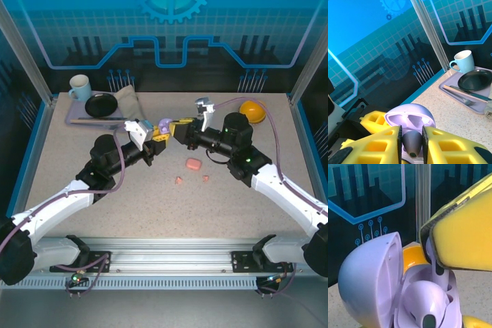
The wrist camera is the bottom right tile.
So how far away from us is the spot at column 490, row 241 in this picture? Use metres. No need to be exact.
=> 0.07 metres
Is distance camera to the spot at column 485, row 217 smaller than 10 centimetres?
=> Yes
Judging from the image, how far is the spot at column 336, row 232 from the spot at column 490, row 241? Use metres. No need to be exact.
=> 0.61 metres
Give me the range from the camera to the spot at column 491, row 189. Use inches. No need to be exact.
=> 3 inches
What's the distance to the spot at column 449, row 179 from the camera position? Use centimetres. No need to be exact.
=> 78 centimetres
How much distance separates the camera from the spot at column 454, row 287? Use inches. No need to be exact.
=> 3 inches
